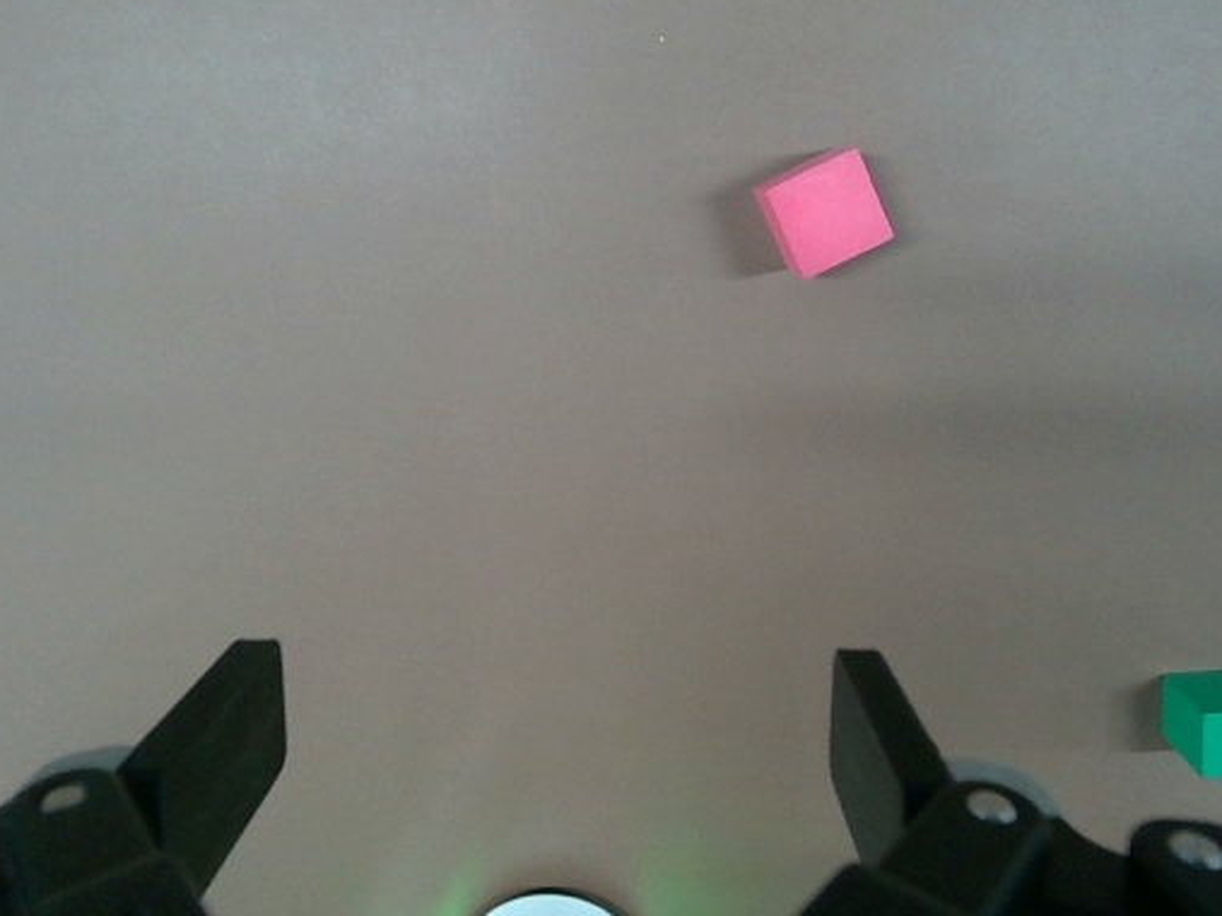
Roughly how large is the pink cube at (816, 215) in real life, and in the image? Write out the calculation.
True size ≈ 6.4 cm
Opposite edges: (775, 235), (874, 189)
Size in pixels = √((874 - 775)² + (235 - 189)²) = 109 px
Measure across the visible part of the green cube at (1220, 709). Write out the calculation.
True size ≈ 7.1 cm
Opposite edges: (1220, 671), (1220, 777)
Size in pixels = 777 - 671 = 106 px
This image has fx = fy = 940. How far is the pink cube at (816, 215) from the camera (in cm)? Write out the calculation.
Depth = focal length · true size / size in pixels = 940 · 6.4 / 109 = 55.2 cm
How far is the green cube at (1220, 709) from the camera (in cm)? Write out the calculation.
Depth = focal length · true size / size in pixels = 940 · 7.1 / 106 = 63.0 cm
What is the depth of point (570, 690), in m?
0.69
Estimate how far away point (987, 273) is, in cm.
62.0
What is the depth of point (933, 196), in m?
0.61
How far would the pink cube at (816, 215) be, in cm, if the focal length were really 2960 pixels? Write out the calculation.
Depth = focal length · true size / size in pixels = 2960 · 6.4 / 109 = 173.8 cm
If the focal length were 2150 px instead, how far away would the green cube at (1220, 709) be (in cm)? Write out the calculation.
Depth = focal length · true size / size in pixels = 2150 · 7.1 / 106 = 144.0 cm
